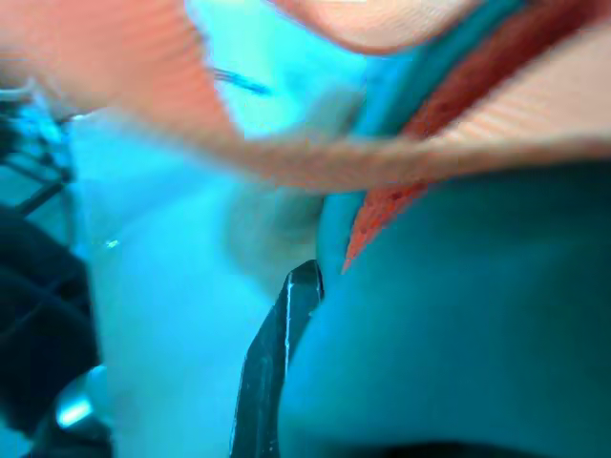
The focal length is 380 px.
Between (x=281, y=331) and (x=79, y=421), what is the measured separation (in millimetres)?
419

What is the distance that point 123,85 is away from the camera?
0.06 metres

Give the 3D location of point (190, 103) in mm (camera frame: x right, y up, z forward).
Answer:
(-19, 22, 65)

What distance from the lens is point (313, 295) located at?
0.07 metres

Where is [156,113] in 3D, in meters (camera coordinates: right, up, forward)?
(-0.024, 0.019, 0.063)

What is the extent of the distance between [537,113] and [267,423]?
0.222 ft

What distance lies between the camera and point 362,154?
0.07 metres

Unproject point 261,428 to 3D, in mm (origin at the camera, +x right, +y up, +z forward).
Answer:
(-6, -32, 61)

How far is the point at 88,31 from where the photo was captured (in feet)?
0.19

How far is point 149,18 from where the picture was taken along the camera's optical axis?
6.1cm

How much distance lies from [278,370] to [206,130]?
0.04 metres

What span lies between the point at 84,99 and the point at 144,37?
1.4 centimetres

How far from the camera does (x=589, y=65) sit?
64 mm

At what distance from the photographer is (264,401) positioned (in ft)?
0.20

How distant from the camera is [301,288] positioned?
77 mm

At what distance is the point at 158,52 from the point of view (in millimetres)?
62

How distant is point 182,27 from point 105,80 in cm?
1.6
